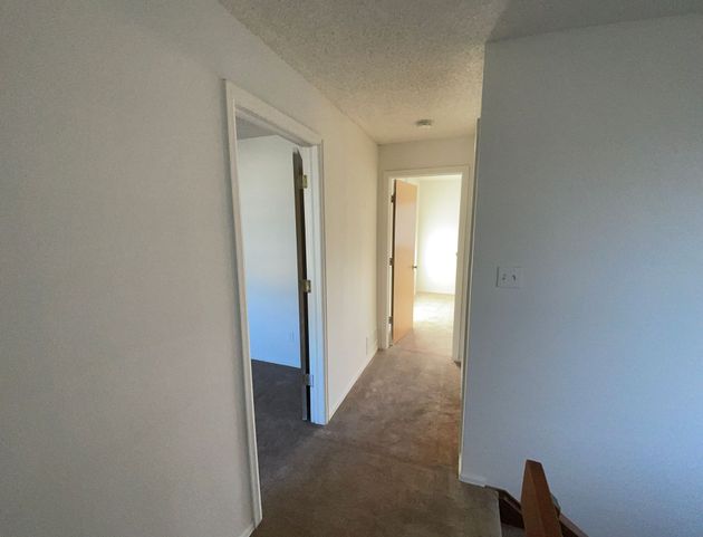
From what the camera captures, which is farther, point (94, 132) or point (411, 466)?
point (411, 466)

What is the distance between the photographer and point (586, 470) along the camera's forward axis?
1.57 m

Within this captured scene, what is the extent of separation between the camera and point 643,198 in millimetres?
1349

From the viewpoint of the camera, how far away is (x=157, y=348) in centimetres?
99

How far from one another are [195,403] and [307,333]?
1.09 meters

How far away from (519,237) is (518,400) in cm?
88

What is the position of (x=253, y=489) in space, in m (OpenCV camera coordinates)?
(-0.48, 1.09, 1.46)

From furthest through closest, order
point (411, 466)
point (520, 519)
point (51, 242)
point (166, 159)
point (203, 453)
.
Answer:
point (411, 466) > point (520, 519) > point (203, 453) > point (166, 159) > point (51, 242)

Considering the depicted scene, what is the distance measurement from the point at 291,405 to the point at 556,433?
1892mm

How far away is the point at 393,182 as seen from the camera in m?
3.46

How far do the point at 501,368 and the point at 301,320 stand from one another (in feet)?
4.34

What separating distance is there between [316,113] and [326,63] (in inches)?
13.7

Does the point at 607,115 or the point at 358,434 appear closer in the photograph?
the point at 607,115

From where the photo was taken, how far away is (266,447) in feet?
6.82

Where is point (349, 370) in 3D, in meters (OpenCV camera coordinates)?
(-0.02, 0.95, 2.78)

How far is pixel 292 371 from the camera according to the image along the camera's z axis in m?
3.17

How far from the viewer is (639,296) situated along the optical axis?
140cm

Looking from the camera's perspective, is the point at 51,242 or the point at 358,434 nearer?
the point at 51,242

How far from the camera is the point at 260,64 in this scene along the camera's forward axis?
1.39m

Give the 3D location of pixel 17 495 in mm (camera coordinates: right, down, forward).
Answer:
(-766, 519, 682)

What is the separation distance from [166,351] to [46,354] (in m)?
0.33

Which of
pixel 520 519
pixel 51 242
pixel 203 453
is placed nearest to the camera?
pixel 51 242

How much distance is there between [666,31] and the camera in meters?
1.25
